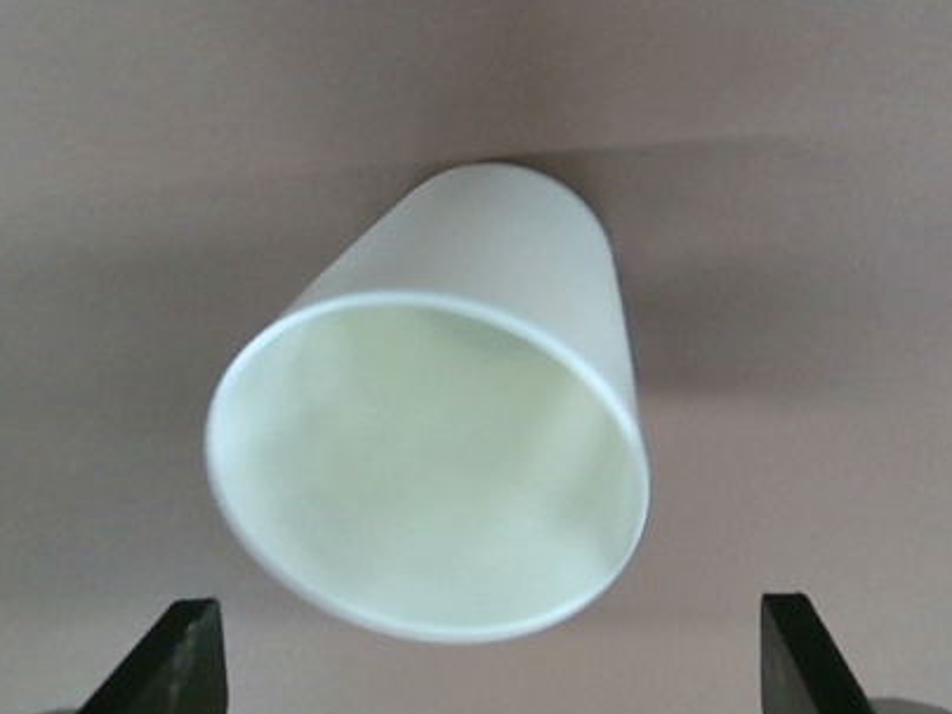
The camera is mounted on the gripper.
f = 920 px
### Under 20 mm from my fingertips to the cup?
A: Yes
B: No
B

